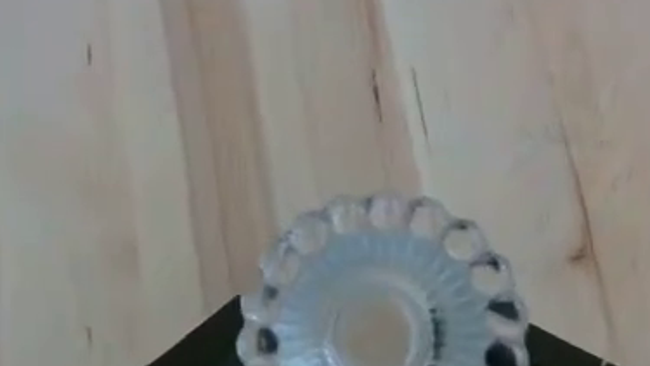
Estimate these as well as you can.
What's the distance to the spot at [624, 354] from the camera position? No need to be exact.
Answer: 16 centimetres
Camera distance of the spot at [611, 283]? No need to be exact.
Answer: 16 centimetres
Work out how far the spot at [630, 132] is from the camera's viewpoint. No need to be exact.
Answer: 17 centimetres
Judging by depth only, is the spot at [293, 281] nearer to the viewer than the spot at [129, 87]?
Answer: yes
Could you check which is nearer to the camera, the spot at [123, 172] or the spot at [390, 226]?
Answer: the spot at [390, 226]
